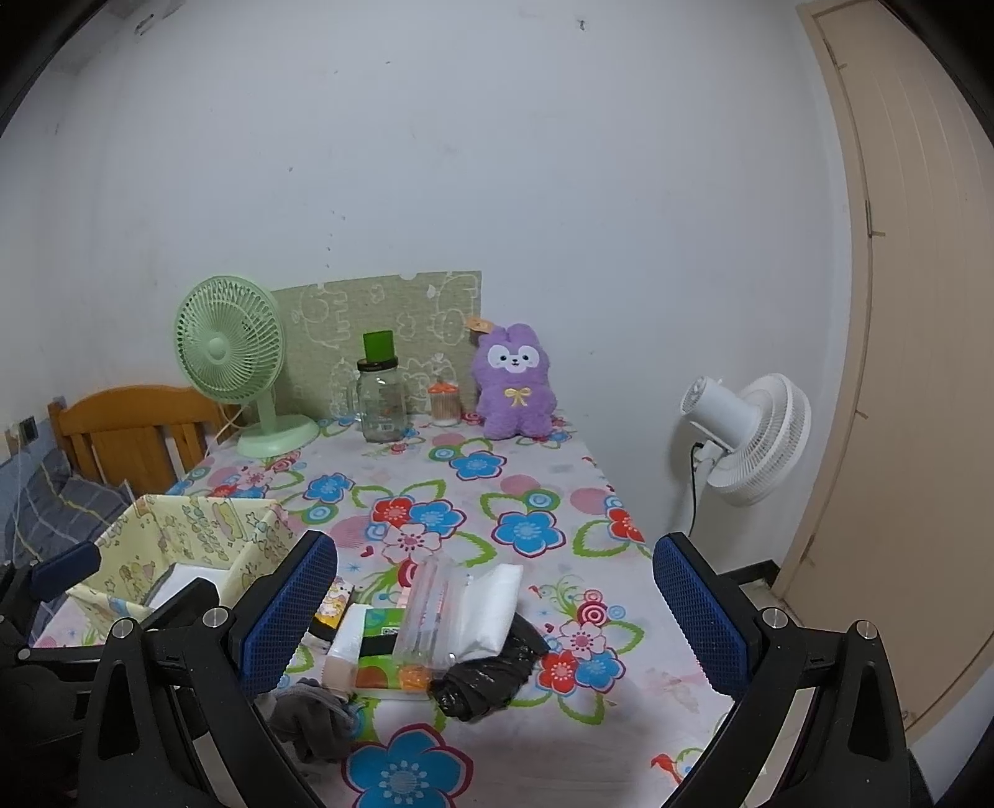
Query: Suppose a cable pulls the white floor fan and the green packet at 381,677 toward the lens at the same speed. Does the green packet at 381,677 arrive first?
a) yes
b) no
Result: a
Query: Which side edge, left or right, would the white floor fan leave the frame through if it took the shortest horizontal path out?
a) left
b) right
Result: b
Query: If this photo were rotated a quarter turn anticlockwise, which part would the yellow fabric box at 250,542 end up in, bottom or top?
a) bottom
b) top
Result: a
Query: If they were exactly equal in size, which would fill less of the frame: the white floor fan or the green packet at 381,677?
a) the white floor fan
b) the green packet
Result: a
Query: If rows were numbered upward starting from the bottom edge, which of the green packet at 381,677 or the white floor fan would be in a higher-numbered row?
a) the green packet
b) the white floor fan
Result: b
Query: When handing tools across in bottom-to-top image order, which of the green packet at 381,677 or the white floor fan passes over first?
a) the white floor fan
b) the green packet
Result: b
